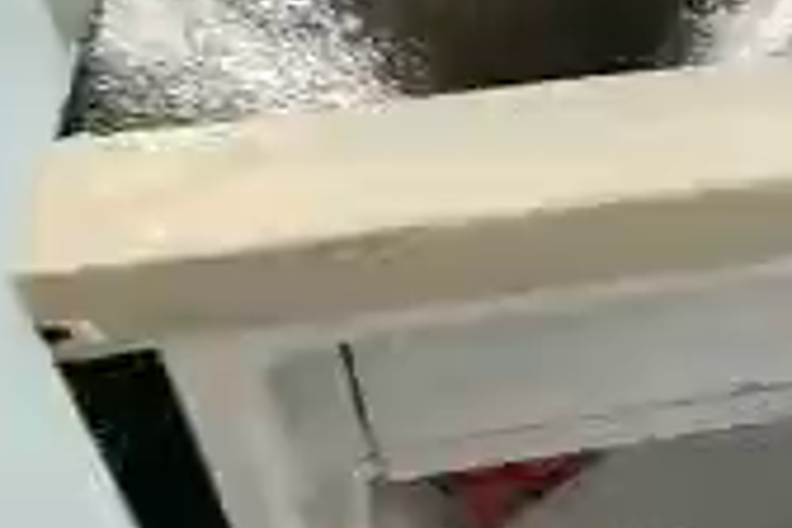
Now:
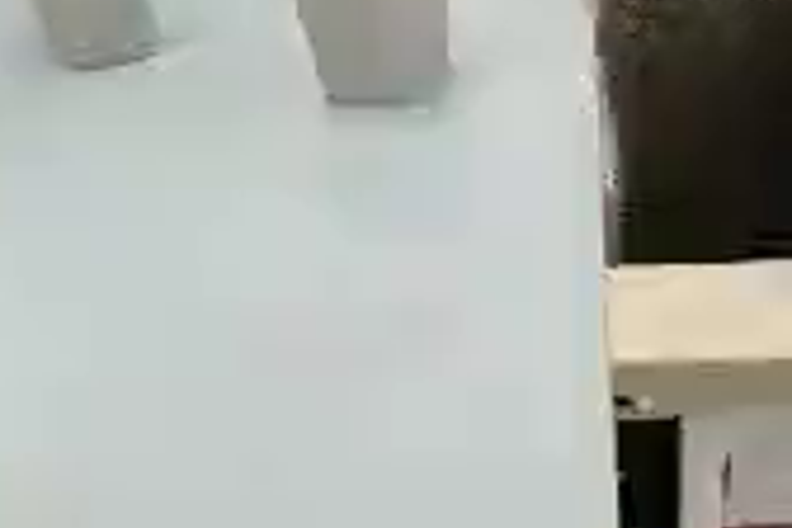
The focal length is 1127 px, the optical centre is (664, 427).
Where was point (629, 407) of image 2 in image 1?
[72, 339]
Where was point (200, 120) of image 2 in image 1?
out of view
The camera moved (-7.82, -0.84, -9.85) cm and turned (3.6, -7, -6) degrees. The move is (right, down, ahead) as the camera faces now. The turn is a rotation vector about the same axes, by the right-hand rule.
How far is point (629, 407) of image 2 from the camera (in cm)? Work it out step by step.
In image 1: (72, 339)
Lens distortion: small
Without the rotation = (72, 339) rotated by (-3.6, 7, 6) degrees = (248, 362)
Parallax in x = 248 - 629 = -381 px
Pixels from centre = 248 - 664 = -416 px
Depth = (focal length * move right - pixels from centre * move ahead) / parallax = (1127 * (-7.82) - (-416) * (-9.85)) / (-381) = (-8813.14 - 4097.6) / (-381) = -12910.74 / (-381) = 33.9 cm
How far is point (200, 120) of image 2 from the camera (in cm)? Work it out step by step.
In image 1: out of view, so can't triangulate
Depth by eye ≈ 224.3 cm
